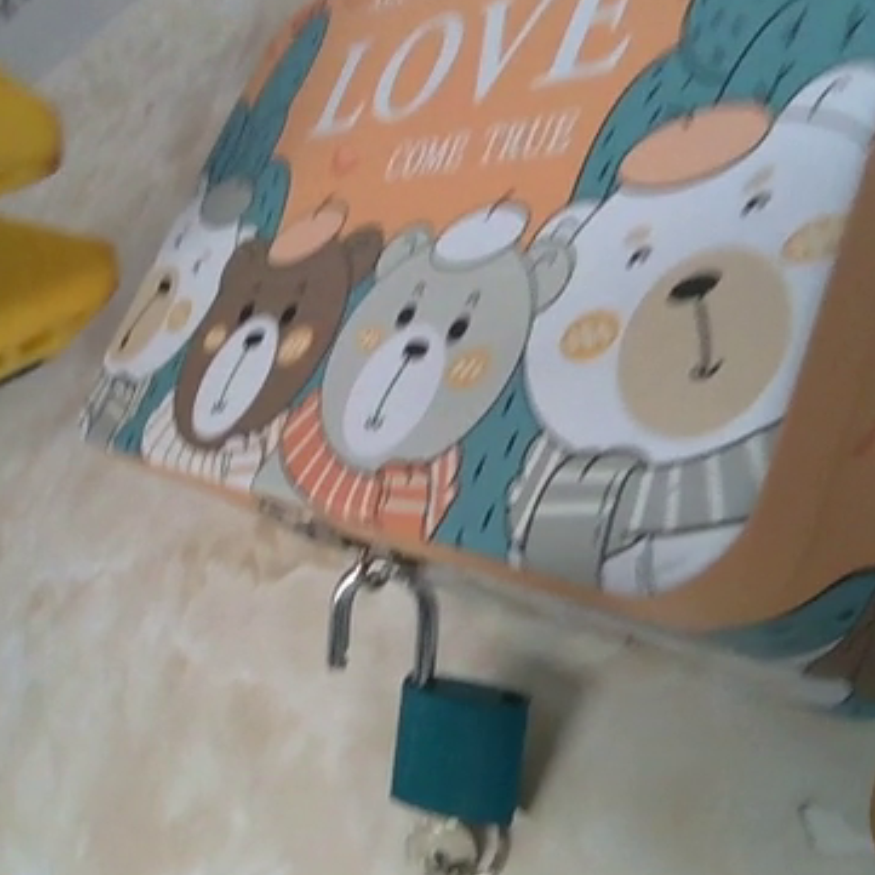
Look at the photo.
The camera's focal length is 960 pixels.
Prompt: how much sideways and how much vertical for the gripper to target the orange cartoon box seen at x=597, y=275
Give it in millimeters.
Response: 27 right, 33 up

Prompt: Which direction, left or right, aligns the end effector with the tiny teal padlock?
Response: right

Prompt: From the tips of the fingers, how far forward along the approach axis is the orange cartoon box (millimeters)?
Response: 58

